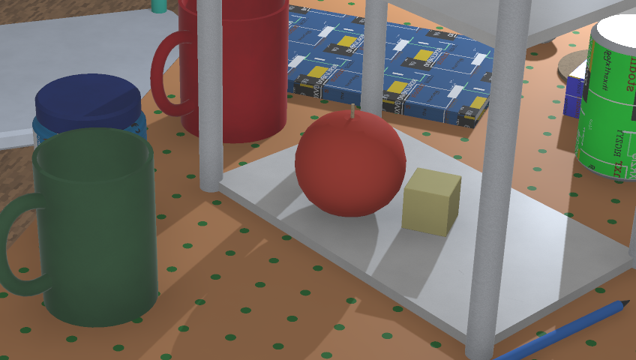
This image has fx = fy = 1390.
Please tell me the depth of the cube located at (431, 202) as seen from the camera. No need to be exact.
959mm.
I'd like to know which is nearer the camera: the spot at pixel (565, 348) or the book located at (412, 69).
The spot at pixel (565, 348) is nearer the lens.
For the log: distance between the cube located at (431, 202) and the mug located at (91, 227)? No need to be exact.
That's roughly 246mm.
From the camera, how far is the mug located at (91, 227)? No need to be exact.
Looks like 841mm.
